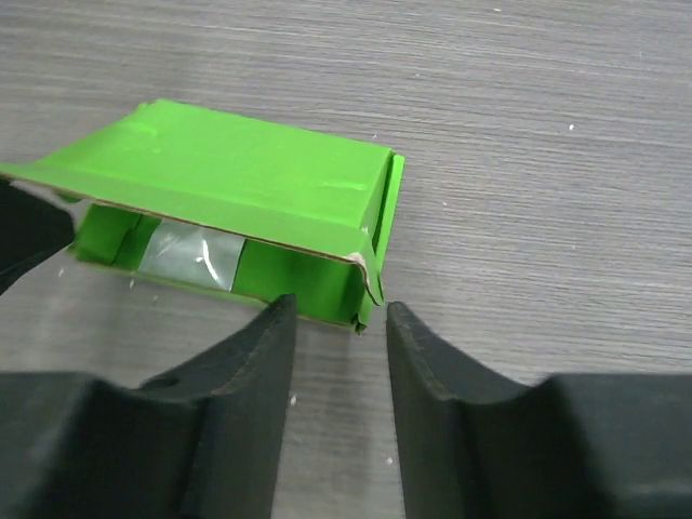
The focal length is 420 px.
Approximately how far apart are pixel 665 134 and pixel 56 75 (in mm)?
346

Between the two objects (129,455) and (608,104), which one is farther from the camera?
(608,104)

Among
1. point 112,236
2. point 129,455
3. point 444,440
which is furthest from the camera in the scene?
point 112,236

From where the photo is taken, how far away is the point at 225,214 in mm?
128

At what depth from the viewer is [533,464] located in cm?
4.4

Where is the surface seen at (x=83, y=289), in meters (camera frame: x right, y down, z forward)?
(-0.125, 0.014, 0.199)

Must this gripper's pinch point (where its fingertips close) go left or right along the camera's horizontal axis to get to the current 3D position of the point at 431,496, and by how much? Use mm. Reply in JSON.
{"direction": "right", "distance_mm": 19}

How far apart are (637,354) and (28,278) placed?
0.294 metres

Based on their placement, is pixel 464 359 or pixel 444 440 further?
pixel 464 359

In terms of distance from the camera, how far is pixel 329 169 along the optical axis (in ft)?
0.532

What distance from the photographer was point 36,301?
19.7 centimetres

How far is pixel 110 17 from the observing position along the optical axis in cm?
24.7

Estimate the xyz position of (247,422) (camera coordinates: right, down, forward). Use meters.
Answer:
(-0.020, 0.032, 0.083)

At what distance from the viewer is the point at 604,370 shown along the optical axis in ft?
0.652

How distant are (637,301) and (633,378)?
212mm

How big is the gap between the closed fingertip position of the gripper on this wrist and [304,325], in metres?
0.054

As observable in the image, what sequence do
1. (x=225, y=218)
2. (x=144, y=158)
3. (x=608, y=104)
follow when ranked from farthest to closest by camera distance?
(x=608, y=104)
(x=144, y=158)
(x=225, y=218)

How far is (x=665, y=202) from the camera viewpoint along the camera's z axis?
0.745 feet

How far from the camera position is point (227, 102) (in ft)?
0.765

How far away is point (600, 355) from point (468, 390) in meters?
0.165

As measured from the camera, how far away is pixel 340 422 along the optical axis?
7.36 inches

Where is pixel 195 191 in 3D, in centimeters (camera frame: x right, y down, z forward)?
(-4.9, -2.2, 13.5)

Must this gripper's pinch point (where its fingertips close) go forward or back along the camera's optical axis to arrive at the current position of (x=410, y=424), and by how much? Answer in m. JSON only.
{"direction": "back", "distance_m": 0.051}

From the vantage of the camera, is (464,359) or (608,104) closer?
(464,359)

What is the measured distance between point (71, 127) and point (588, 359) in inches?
11.38

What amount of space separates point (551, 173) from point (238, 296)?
17.8 cm

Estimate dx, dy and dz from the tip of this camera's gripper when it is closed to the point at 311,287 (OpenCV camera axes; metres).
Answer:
(-0.014, -0.005, 0.053)
